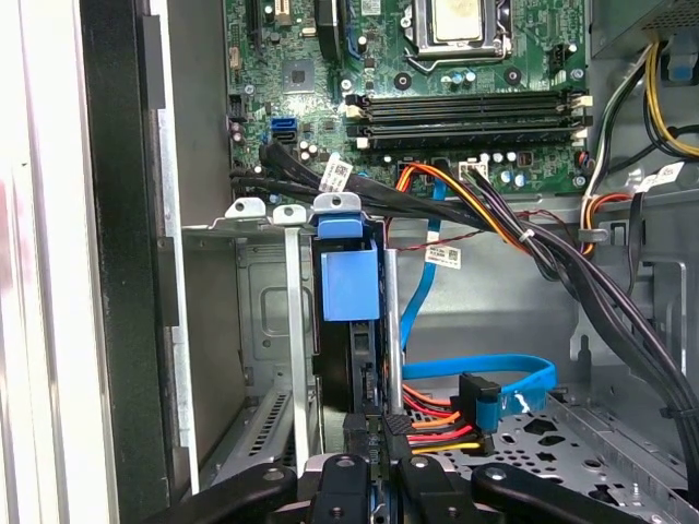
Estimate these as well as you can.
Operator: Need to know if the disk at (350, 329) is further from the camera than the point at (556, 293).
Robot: no
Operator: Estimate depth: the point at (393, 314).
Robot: 0.175 metres
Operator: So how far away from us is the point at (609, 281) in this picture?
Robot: 0.224 metres
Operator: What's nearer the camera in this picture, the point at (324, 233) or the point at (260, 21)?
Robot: the point at (324, 233)
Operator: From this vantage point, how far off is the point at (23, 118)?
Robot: 0.321 metres
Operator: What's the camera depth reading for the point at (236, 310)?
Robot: 0.310 metres
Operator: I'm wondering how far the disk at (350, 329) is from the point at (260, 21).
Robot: 0.238 metres
